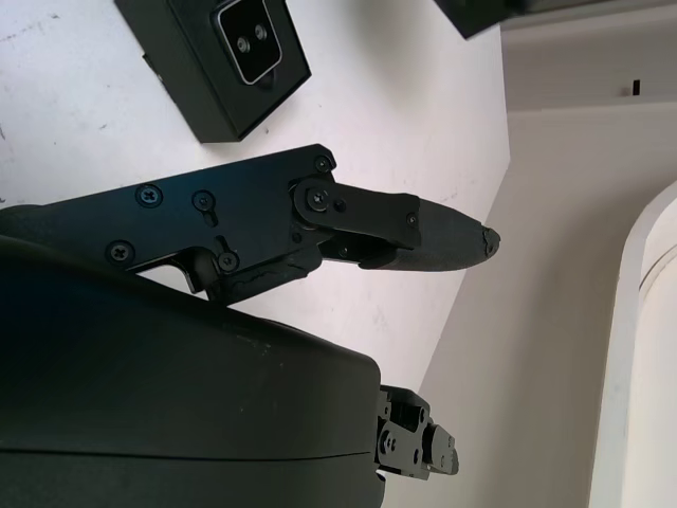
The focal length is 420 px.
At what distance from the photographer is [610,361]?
0.669 meters

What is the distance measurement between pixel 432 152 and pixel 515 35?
2.055m

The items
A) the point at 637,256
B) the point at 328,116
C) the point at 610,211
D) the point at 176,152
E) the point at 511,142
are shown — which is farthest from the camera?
the point at 511,142

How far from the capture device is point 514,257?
1.154 m

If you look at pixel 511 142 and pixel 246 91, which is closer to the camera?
pixel 246 91

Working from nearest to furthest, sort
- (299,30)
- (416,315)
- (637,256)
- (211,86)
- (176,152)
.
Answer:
(211,86) → (176,152) → (299,30) → (416,315) → (637,256)

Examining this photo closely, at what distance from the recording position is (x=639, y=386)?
0.860m

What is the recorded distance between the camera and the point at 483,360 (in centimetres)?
94.8

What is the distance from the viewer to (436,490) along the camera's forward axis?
0.784m

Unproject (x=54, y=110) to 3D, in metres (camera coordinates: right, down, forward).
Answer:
(-0.143, -0.070, 0.200)

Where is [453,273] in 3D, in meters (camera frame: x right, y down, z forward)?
(0.196, 0.035, 0.771)

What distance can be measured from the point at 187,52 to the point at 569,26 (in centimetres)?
240.8

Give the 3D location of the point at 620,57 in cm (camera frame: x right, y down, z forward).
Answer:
(114.8, -82.8, 173.3)

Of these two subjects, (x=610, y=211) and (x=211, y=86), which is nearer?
(x=211, y=86)

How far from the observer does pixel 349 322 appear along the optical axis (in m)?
0.471

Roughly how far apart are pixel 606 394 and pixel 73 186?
732 millimetres

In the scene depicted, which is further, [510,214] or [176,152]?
[510,214]

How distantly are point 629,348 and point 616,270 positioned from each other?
43.0cm

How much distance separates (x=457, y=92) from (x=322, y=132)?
0.372 metres

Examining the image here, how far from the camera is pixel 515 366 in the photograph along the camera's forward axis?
36.16 inches

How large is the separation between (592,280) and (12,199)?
3.733ft

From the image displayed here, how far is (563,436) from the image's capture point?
2.588 feet

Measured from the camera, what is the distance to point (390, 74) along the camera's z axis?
46.9 cm
